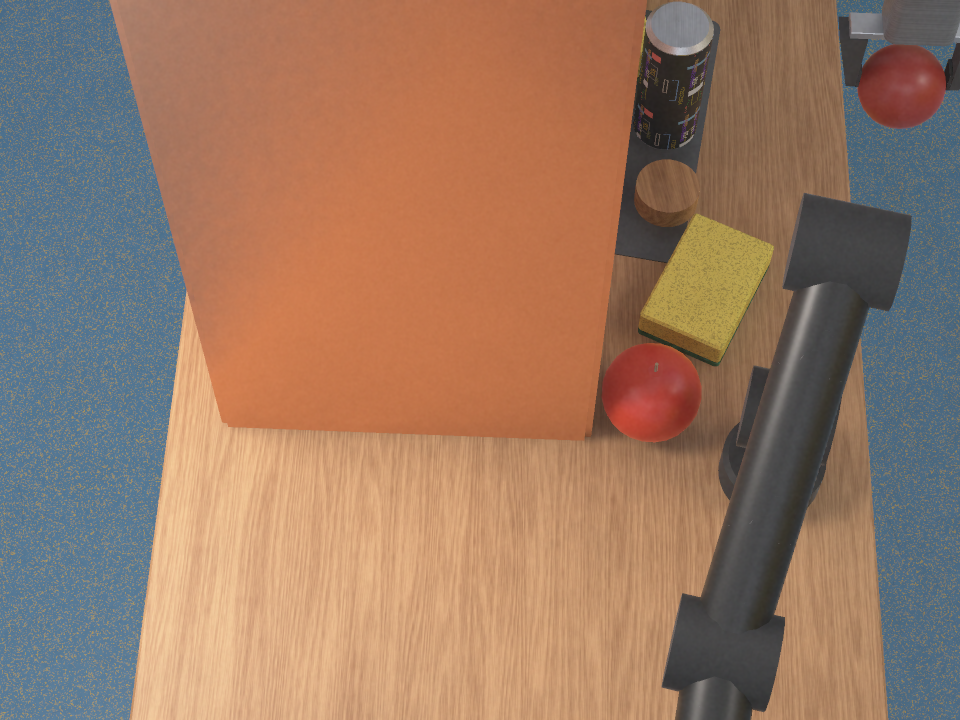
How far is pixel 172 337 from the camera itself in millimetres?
2220

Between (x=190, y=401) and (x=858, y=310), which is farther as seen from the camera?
(x=190, y=401)

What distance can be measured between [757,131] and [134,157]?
1.061 metres

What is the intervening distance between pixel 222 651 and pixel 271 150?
414mm

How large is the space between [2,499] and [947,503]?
1.096 metres

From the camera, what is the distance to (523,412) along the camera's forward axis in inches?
53.34

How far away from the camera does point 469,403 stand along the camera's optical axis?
1.346 metres

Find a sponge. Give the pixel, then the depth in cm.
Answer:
(705, 289), 142.4 cm

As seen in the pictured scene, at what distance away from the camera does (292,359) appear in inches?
51.08

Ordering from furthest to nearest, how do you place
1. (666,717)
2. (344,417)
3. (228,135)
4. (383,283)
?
(344,417) > (666,717) > (383,283) > (228,135)

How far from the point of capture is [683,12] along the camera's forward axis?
1422 mm

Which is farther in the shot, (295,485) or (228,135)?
(295,485)

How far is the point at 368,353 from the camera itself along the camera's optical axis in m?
1.285

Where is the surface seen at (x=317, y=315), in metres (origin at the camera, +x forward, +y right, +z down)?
(1.241, -0.110, -0.030)

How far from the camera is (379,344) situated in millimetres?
1273

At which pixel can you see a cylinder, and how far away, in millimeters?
(666, 193), 1475 millimeters

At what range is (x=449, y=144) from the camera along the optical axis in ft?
3.477

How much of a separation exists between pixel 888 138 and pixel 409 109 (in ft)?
4.783

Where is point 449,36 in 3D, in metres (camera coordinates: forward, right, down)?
(0.973, -0.016, -0.172)
